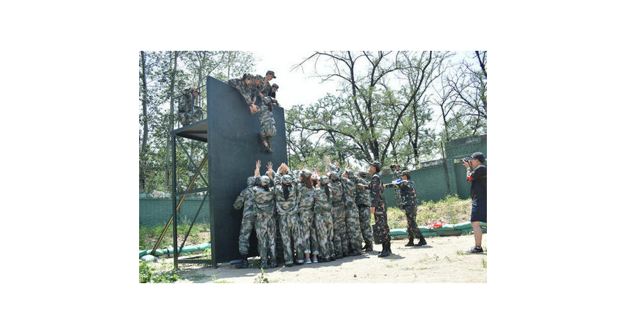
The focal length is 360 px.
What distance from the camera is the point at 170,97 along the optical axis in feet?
55.1

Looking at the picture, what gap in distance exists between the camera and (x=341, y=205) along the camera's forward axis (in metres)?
8.52

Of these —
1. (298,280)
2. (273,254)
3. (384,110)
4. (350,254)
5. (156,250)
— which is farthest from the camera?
(384,110)

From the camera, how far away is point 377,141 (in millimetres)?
23156

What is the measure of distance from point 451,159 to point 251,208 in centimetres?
1301

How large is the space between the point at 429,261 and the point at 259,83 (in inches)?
224

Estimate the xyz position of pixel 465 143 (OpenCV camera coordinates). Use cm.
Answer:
(741, -113, 1755)

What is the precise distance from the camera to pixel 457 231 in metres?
11.1

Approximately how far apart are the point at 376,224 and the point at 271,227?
218 cm

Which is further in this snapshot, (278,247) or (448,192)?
(448,192)

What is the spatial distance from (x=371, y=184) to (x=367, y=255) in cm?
179

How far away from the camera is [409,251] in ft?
26.9

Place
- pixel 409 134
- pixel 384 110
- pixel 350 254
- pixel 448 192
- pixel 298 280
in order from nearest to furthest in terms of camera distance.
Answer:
1. pixel 298 280
2. pixel 350 254
3. pixel 448 192
4. pixel 384 110
5. pixel 409 134

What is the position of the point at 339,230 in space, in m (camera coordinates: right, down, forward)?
(0.61, 1.48, 8.41)

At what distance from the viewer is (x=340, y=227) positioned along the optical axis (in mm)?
8547

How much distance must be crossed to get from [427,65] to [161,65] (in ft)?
46.0

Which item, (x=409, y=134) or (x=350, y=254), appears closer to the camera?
(x=350, y=254)

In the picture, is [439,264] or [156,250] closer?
[439,264]

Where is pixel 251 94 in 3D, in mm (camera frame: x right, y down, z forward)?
(-1504, -1759, 8836)

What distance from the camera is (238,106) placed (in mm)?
8586

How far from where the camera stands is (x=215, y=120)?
7840 millimetres

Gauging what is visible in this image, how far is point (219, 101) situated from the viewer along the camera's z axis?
26.3 ft

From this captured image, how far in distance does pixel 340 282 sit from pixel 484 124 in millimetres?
22586
